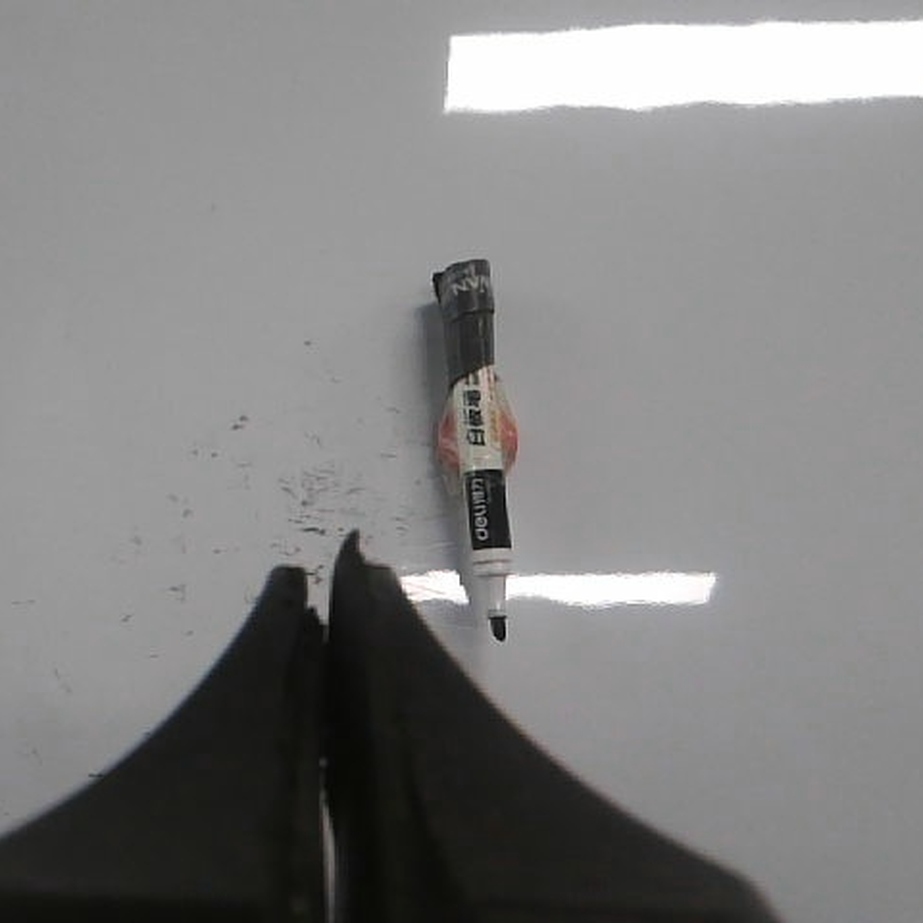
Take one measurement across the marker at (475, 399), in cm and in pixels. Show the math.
True size: about 12.9 cm
Edge pixels: (471, 260), (483, 614)
Apparent size = sqrt((483 - 471)^2 + (614 - 260)^2) = 354 px
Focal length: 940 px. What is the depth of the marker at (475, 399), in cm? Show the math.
Distance = focal length * true size / apparent size = 940 * 12.9 / 354 = 34.3 cm
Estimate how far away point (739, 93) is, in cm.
39.7
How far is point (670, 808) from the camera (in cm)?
32.8
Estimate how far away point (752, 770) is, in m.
0.332
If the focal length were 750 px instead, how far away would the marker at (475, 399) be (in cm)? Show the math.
Distance = focal length * true size / apparent size = 750 * 12.9 / 354 = 27.3 cm
